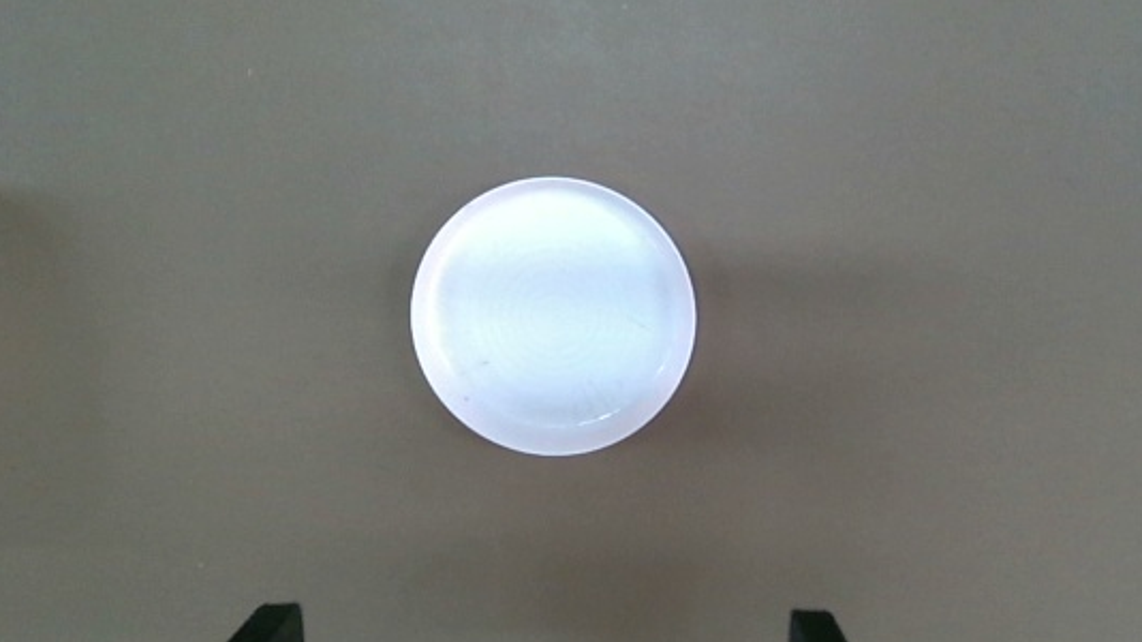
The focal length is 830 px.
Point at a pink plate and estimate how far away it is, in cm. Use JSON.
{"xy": [554, 315], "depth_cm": 54.5}
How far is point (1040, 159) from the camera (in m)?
0.527
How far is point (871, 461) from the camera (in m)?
0.572
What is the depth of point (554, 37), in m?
0.515
